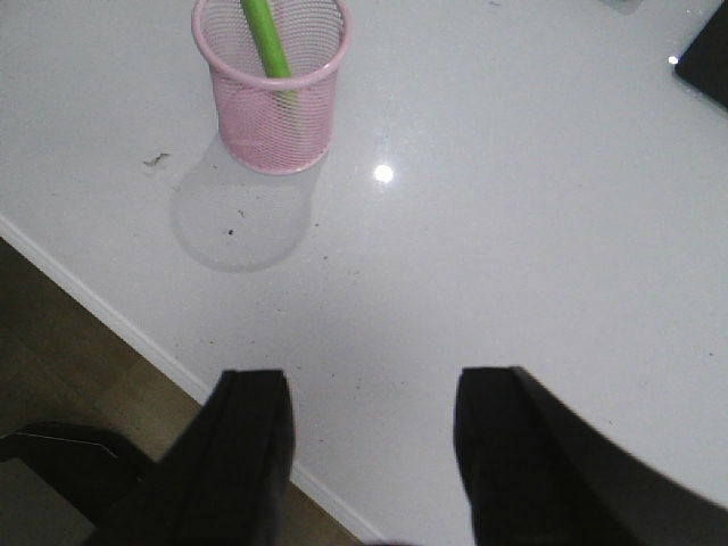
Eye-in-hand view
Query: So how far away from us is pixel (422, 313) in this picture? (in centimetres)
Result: 37.3 centimetres
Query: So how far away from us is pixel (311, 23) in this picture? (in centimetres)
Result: 35.5 centimetres
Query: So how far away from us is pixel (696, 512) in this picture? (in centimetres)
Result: 7.0 centimetres
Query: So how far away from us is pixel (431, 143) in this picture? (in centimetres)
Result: 42.7 centimetres
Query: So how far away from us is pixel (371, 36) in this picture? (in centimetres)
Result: 46.1 centimetres
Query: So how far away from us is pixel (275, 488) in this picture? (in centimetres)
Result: 9.5 centimetres
